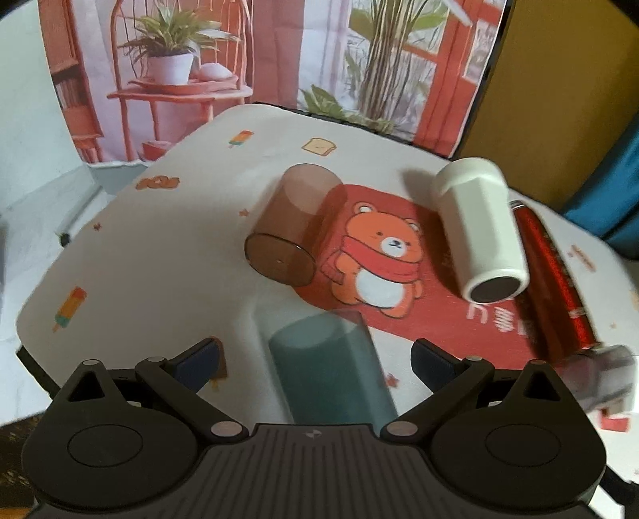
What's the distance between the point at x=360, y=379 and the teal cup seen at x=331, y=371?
Straight-line distance, the point at x=360, y=379 to the teal cup seen at x=331, y=371: 0.9 inches.
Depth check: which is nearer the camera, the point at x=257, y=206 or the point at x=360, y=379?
Looking at the point at x=257, y=206 and the point at x=360, y=379, what sits nearer the lens is the point at x=360, y=379.
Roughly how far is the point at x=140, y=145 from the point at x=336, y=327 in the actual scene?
Going straight from the point at x=140, y=145 to the point at x=336, y=327 covers 34.2 inches.
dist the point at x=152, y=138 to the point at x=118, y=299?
distance from the point at x=152, y=138 to the point at x=118, y=299 is roughly 27.9 inches
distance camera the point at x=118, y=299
The camera is separated from the point at x=118, y=299 by 9.1 inches.
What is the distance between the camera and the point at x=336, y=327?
The point at x=336, y=327 is at a depth of 9.5 inches.
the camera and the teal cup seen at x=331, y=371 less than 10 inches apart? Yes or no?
Yes.
